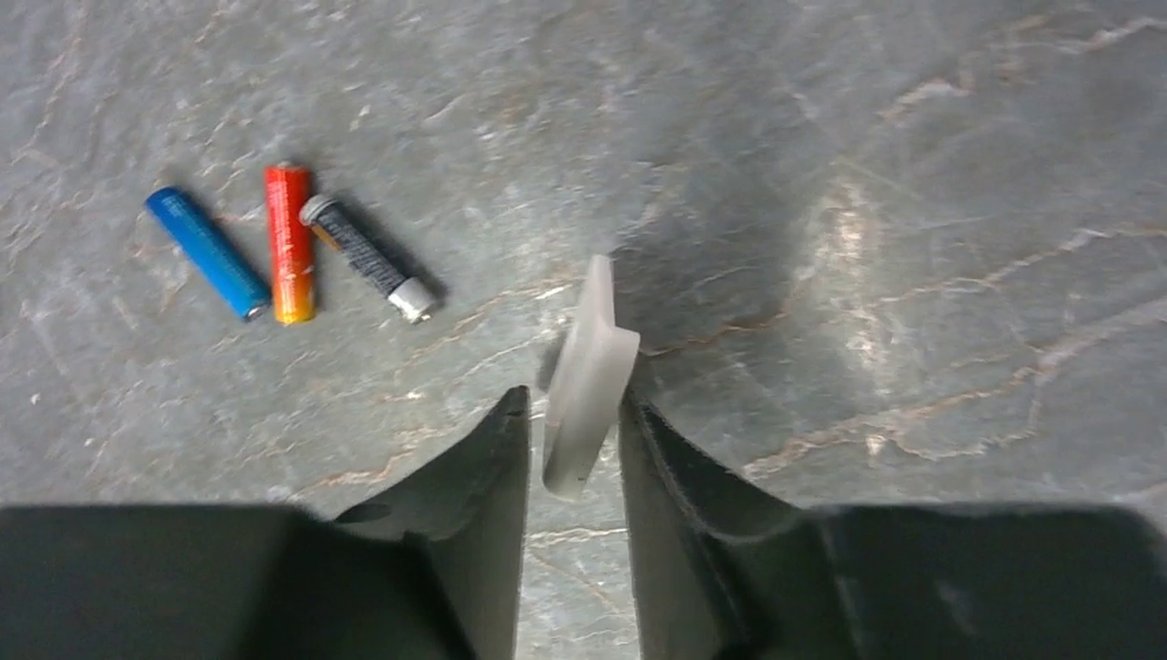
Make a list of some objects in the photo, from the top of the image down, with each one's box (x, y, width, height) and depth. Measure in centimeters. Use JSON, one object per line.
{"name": "red battery", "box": [264, 164, 51, 160], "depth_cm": 15.5}
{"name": "blue battery", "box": [144, 187, 127, 135], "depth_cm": 16.8}
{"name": "black battery", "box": [300, 195, 138, 128], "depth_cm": 15.4}

